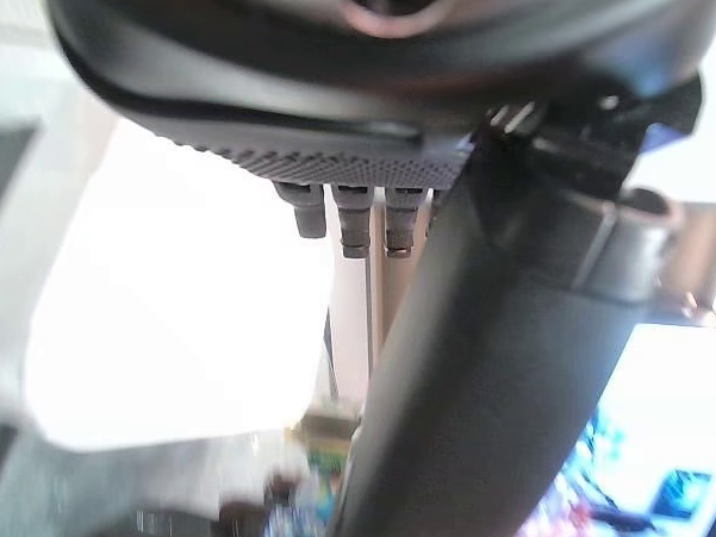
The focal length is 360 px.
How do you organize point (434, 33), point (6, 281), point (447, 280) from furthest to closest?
point (6, 281) > point (447, 280) > point (434, 33)

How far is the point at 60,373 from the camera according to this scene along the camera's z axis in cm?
19.9

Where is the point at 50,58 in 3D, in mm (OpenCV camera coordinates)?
(-192, -131, 234)

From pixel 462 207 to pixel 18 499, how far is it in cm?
36.2

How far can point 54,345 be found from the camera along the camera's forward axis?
193 mm

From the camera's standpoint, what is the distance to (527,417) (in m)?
0.06

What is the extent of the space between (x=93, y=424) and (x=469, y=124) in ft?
0.89

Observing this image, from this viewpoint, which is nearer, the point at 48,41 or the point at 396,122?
the point at 396,122

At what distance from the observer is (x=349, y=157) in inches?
2.98

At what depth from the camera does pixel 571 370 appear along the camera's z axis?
0.06 meters

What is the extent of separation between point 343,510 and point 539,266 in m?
0.09

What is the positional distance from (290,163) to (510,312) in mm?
56

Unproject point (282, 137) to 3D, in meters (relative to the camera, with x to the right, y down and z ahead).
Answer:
(-0.014, -0.024, 0.068)

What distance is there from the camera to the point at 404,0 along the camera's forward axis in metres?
0.05

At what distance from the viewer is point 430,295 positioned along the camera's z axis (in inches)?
2.80

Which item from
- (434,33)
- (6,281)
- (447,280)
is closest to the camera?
(434,33)

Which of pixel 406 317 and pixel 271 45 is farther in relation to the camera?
pixel 406 317

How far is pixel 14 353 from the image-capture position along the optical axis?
0.18 m

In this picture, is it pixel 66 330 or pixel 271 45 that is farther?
pixel 66 330

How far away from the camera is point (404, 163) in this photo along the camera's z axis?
0.254 ft

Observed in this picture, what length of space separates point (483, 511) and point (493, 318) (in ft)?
0.13

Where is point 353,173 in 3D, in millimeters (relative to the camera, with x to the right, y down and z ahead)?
(-1, -22, 85)

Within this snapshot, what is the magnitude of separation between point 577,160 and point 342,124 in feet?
0.12
